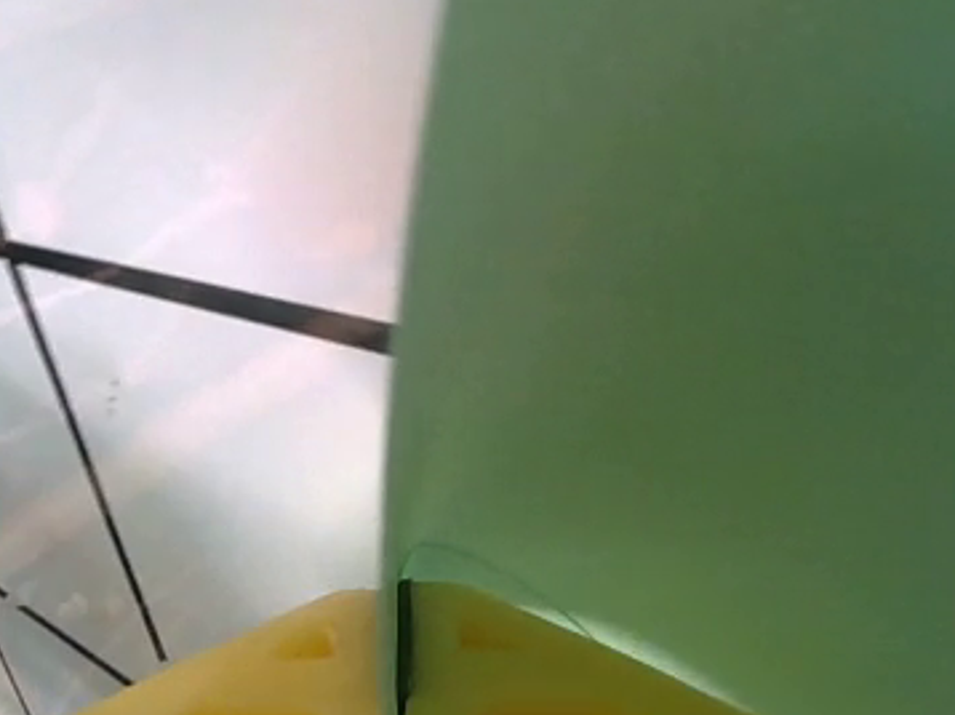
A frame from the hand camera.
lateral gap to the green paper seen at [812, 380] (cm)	right 2.9
